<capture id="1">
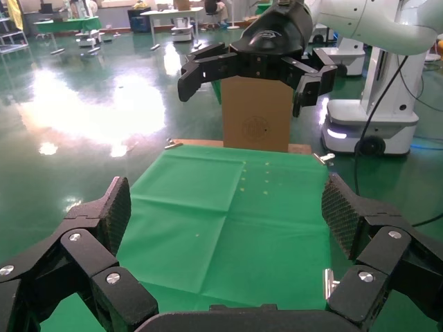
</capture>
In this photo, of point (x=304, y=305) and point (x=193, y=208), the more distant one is point (x=193, y=208).
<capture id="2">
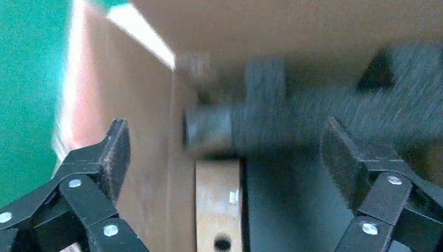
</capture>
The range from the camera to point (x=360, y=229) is 9 cm.
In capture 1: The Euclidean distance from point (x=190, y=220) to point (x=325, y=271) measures 35 cm.
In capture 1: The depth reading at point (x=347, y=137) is 206 cm.
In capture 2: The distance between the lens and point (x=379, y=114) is 24 cm.
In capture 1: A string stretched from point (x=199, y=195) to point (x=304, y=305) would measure 41 cm.
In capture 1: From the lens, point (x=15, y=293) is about 8 cm away.
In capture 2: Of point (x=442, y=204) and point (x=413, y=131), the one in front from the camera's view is point (x=442, y=204).
